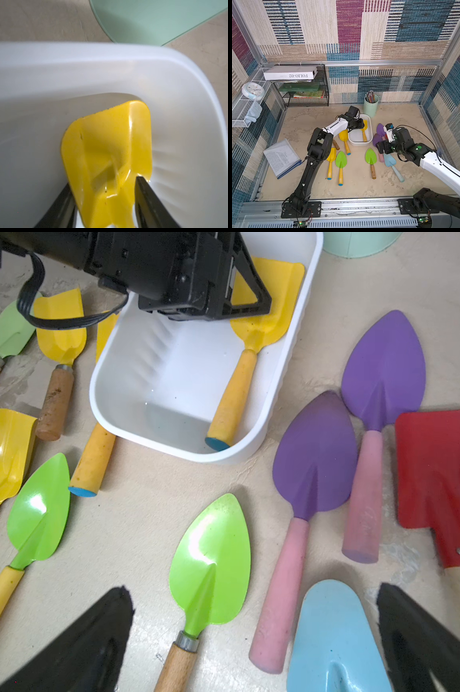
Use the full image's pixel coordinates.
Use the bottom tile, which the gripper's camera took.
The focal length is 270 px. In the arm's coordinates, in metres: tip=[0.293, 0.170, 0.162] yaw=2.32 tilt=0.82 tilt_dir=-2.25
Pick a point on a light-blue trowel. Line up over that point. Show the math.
Light-blue trowel: at (333, 636)
Where the gripper would land: (275, 577)
Gap right in the image ≈ 0.043 m
Gap up in the image ≈ -0.040 m
Image right, in the arm's axes = (cos(yaw), sin(yaw)) = (cos(2.32), sin(2.32)) = (-0.681, 0.732)
Image up, in the arm's axes = (-sin(yaw), cos(yaw)) = (-0.732, -0.681)
Move = gap right × image right + gap up × image up = 0.043 × (-0.681, 0.732) + (-0.040) × (-0.732, -0.681) = (0.000, 0.059) m
Target = tip + move = (0.293, 0.170) + (0.000, 0.059) = (0.293, 0.229) m
Distance to move = √(0.000² + 0.059²) = 0.059 m
Lined up to begin with (within 0.02 m)? 0.059 ≥ 0.02, so no
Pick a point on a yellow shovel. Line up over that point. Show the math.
Yellow shovel: at (233, 397)
Where the gripper would land: (275, 577)
Gap right in the image ≈ -0.037 m
Gap up in the image ≈ 0.152 m
Image right, in the arm's axes = (cos(yaw), sin(yaw)) = (cos(2.32), sin(2.32)) = (-0.681, 0.732)
Image up, in the arm's axes = (-sin(yaw), cos(yaw)) = (-0.732, -0.681)
Move = gap right × image right + gap up × image up = -0.037 × (-0.681, 0.732) + 0.152 × (-0.732, -0.681) = (-0.086, -0.131) m
Target = tip + move = (0.293, 0.170) + (-0.086, -0.131) = (0.207, 0.039) m
Distance to move = √((-0.086)² + (-0.131)²) = 0.157 m
Lined up to begin with (within 0.02 m)? 0.157 ≥ 0.02, so no
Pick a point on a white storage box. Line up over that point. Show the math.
White storage box: at (172, 380)
Where the gripper would land: (275, 577)
Gap right in the image ≈ -0.113 m
Gap up in the image ≈ 0.188 m
Image right, in the arm's axes = (cos(yaw), sin(yaw)) = (cos(2.32), sin(2.32)) = (-0.681, 0.732)
Image up, in the arm's axes = (-sin(yaw), cos(yaw)) = (-0.732, -0.681)
Move = gap right × image right + gap up × image up = -0.113 × (-0.681, 0.732) + 0.188 × (-0.732, -0.681) = (-0.061, -0.211) m
Target = tip + move = (0.293, 0.170) + (-0.061, -0.211) = (0.232, -0.041) m
Distance to move = √((-0.061)² + (-0.211)²) = 0.220 m
Lined up to begin with (within 0.02 m)? 0.220 ≥ 0.02, so no
